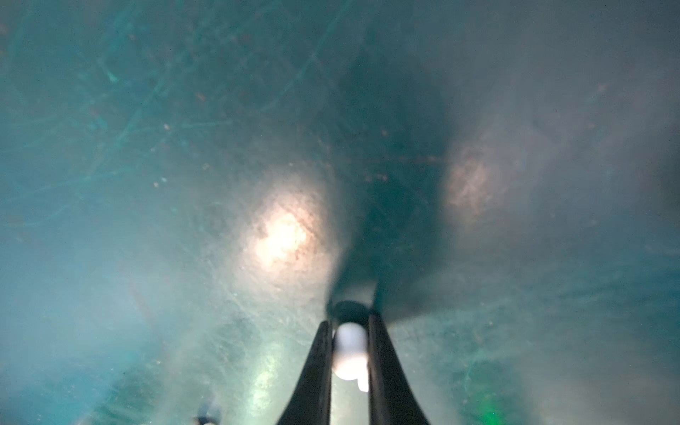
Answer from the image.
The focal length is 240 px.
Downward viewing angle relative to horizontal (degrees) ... 55°
